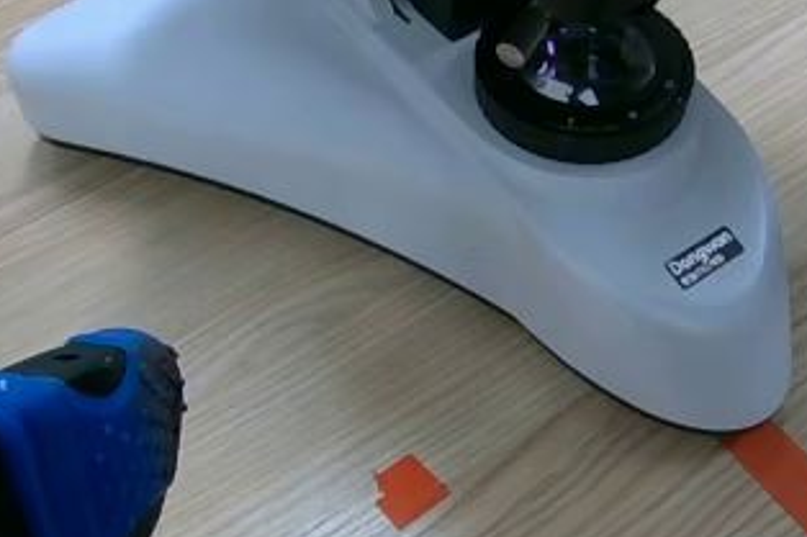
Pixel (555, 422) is 0.0cm above the tabletop.
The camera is 28.8cm above the tabletop.
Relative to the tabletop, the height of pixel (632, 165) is 7.1cm.
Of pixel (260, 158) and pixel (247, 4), pixel (247, 4) is higher.
